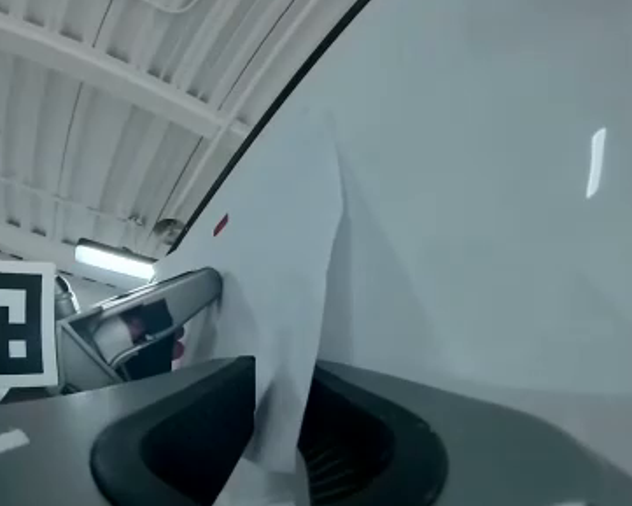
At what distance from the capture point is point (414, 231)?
12.3cm

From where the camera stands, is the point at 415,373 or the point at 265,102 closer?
the point at 415,373

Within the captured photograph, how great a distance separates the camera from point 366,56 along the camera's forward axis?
0.17 metres

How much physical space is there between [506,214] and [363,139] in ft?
0.29

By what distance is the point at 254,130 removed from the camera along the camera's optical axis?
27.1cm

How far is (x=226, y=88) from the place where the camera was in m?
1.20

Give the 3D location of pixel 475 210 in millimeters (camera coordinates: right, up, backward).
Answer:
(62, 15, -96)

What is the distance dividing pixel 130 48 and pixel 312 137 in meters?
1.45

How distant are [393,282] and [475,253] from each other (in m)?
0.04

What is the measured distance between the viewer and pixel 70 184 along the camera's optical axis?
4.168ft

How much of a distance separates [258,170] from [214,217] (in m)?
0.09

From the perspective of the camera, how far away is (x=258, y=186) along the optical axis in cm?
20.7

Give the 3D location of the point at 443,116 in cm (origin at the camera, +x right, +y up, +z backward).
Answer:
(7.1, 7.2, -12.9)

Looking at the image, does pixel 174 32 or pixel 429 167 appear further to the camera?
pixel 174 32

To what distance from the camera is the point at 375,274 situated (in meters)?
0.13

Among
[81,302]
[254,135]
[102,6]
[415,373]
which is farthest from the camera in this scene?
[81,302]

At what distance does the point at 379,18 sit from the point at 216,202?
248 mm

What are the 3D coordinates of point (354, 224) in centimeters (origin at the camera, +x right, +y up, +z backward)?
(2.0, 1.4, -13.8)

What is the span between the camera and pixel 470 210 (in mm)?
98

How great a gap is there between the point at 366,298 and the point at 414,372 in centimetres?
4.1

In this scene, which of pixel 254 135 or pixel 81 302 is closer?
pixel 254 135

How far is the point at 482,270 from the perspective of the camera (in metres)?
0.09

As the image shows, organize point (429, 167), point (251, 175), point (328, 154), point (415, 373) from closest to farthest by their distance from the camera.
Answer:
1. point (415, 373)
2. point (429, 167)
3. point (328, 154)
4. point (251, 175)
